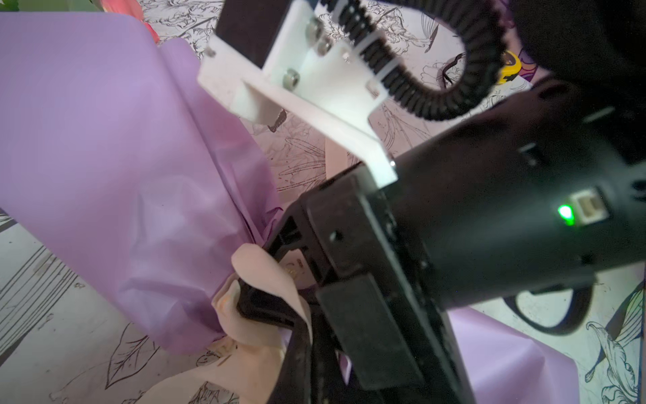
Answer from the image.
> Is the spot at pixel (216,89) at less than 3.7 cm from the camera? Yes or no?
no
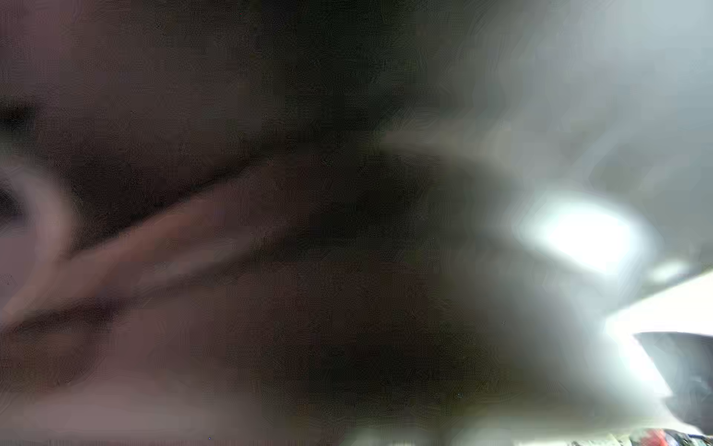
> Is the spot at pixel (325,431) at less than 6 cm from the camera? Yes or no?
yes
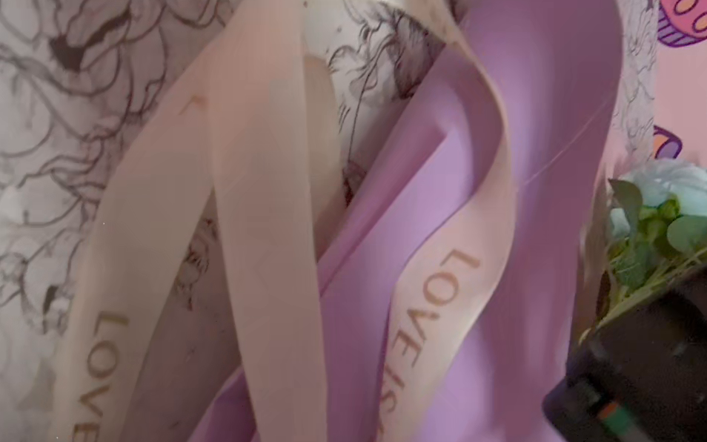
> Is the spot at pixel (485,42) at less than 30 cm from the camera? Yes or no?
yes
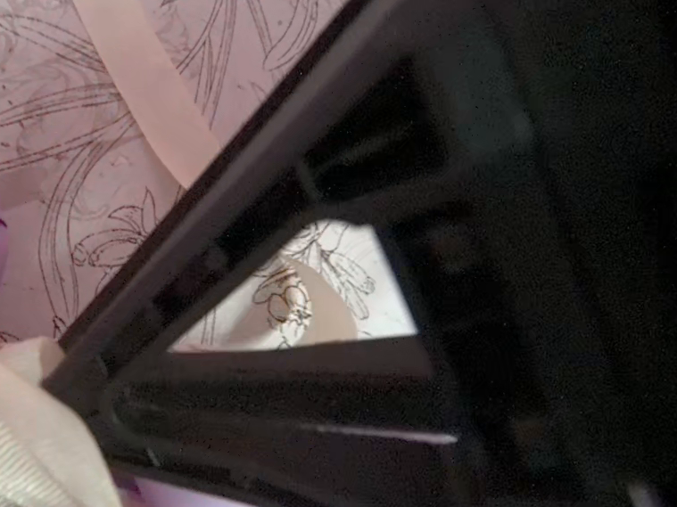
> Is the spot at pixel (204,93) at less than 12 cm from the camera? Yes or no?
no
